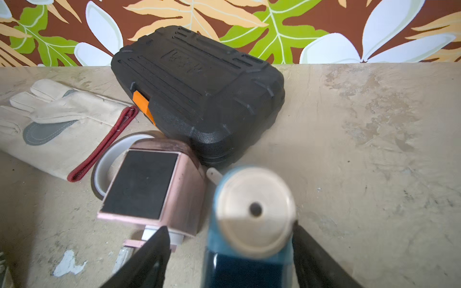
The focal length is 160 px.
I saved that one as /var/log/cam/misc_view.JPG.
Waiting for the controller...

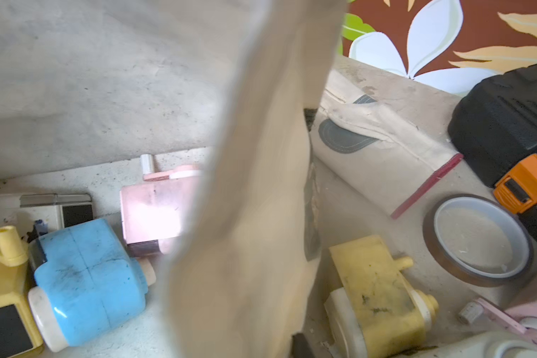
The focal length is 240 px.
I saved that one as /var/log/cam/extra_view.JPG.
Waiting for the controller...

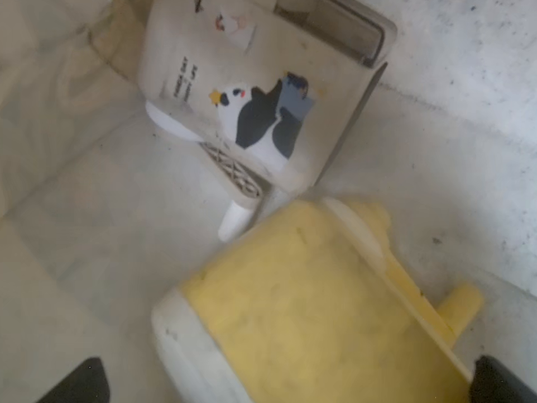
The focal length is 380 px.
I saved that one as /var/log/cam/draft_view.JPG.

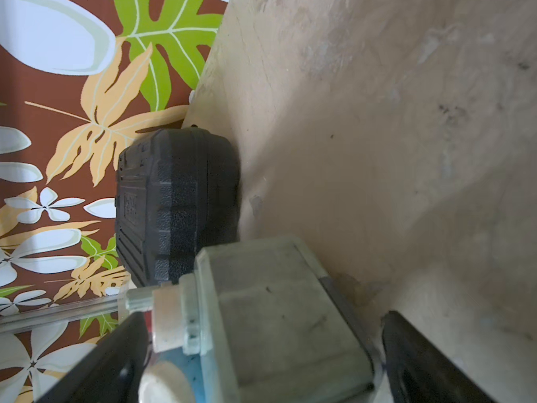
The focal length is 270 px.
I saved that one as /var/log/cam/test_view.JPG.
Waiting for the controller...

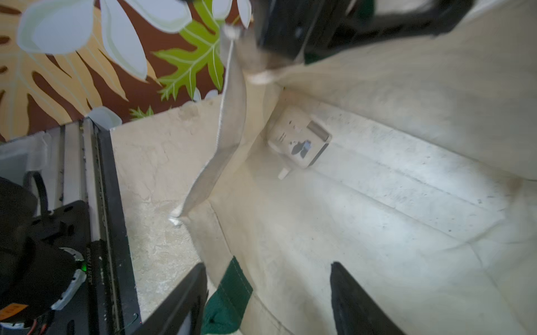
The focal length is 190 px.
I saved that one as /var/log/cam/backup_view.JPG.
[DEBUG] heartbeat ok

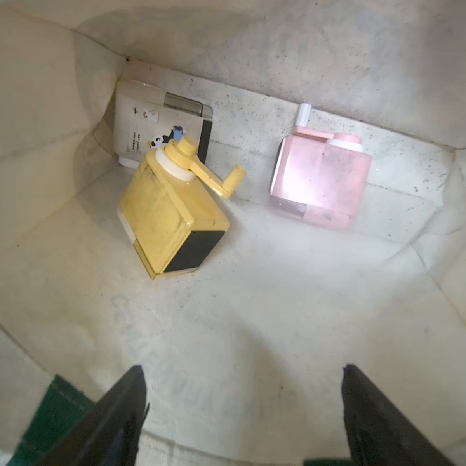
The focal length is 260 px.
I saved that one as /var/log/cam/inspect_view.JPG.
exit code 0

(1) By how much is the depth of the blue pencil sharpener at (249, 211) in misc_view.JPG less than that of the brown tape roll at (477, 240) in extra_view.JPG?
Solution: 153 millimeters
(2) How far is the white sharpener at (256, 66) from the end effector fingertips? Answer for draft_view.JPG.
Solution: 89 millimeters
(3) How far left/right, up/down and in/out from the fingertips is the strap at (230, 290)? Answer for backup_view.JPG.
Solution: left 32 millimeters, down 68 millimeters, forward 34 millimeters
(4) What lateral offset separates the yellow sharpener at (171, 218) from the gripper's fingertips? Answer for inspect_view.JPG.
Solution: left 51 millimeters
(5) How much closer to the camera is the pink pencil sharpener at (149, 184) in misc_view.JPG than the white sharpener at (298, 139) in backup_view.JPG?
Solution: 166 millimeters
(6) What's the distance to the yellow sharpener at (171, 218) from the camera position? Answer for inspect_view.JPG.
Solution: 183 millimeters
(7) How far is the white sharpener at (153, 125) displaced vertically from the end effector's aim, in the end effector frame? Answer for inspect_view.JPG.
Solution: up 64 millimeters
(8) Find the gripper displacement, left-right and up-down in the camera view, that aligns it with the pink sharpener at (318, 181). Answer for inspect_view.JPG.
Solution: right 64 millimeters, up 24 millimeters
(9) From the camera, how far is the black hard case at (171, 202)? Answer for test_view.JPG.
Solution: 193 millimeters
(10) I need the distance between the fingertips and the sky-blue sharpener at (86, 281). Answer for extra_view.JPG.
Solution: 161 millimeters
